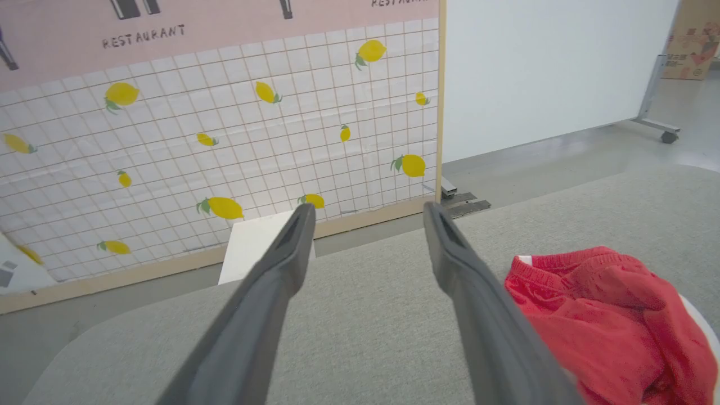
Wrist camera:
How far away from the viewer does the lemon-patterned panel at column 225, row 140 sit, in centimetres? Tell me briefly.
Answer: Approximately 71.0 centimetres.
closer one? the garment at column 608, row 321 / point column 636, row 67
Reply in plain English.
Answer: The garment at column 608, row 321, by the look of it.
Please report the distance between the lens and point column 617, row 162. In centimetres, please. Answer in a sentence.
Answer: Point column 617, row 162 sits about 112.4 centimetres away.
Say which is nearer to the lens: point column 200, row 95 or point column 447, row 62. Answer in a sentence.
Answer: Point column 200, row 95 is the nearer one.
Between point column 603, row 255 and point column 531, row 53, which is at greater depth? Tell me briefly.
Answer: point column 531, row 53
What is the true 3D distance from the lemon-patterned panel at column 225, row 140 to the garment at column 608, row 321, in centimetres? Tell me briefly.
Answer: Around 77.4 centimetres.
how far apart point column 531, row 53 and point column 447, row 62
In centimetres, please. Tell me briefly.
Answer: About 35.0 centimetres apart.
